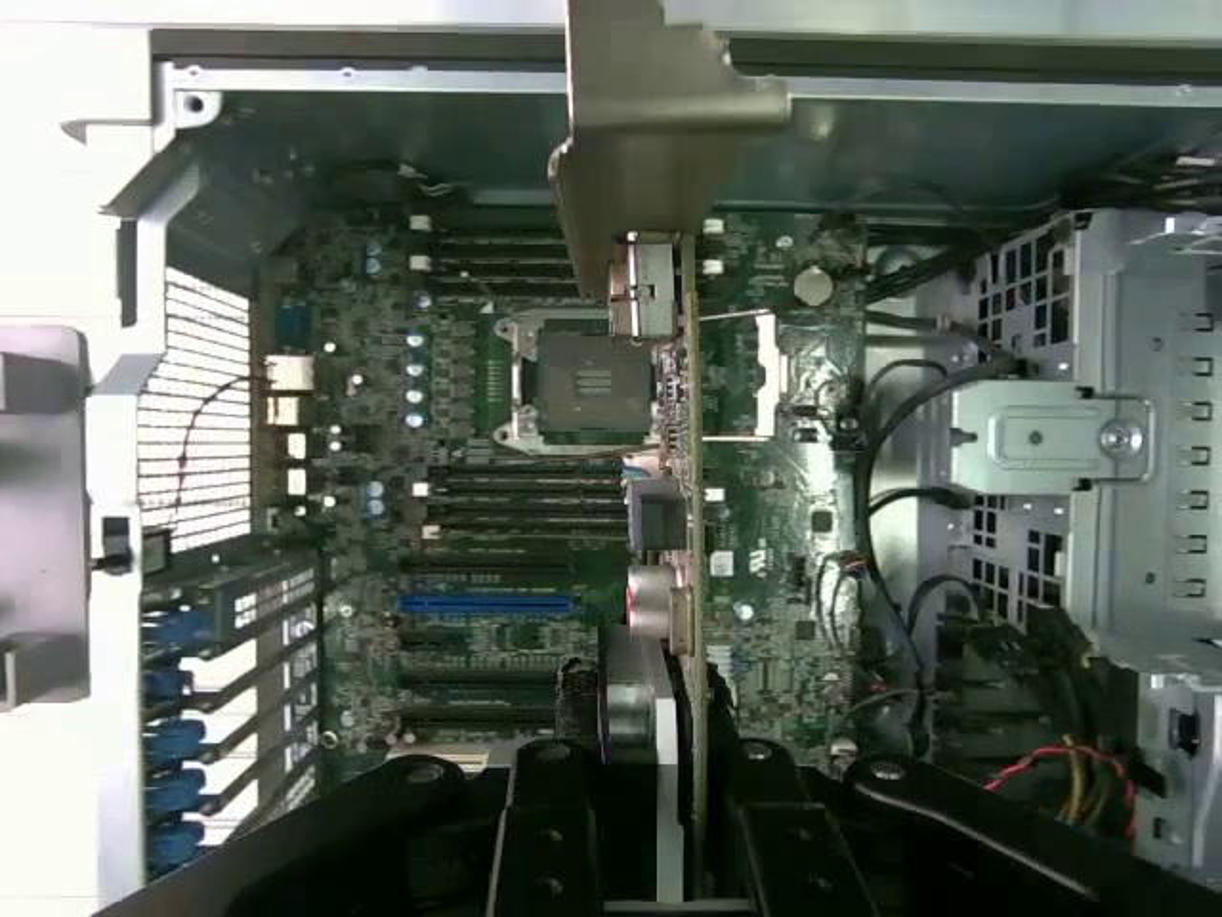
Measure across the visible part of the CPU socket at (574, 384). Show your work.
Physical span ≈ 7.4 cm
Endpoints: (573, 453), (576, 310)
Span in pixels = sqrt((576 - 573)^2 + (453 - 310)^2) = 143 px
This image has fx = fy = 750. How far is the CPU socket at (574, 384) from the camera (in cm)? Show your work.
Depth = focal length * physical span / span in pixels = 750 * 7.4 / 143 = 38.8 cm
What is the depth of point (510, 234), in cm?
38.7
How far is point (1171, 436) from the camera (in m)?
0.32
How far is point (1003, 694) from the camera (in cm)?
32.7
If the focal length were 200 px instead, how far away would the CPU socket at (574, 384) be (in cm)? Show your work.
Depth = focal length * physical span / span in pixels = 200 * 7.4 / 143 = 10.3 cm
